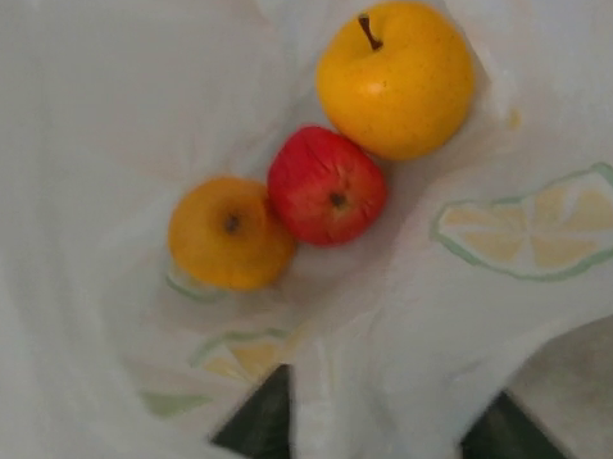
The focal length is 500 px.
Compute the x-y correction (tool frame, no approach) needed to point the gripper at the yellow apple-shaped fruit. Report lengths in inches. Digits only. Positive means right and down.
[0.4, -0.9]

How far should the end effector advance along its axis to be level with the yellow apple-shaped fruit (inches)? Digits only.
6.7

How far forward is the small orange, measured from the fingertips along where the gripper points (inches)? Digits only.
6.2

Looking at the image, is the small orange situated on the gripper's left or right?
left

How far off is the red apple from the hand's fingertips (inches)? Digits only.
6.6

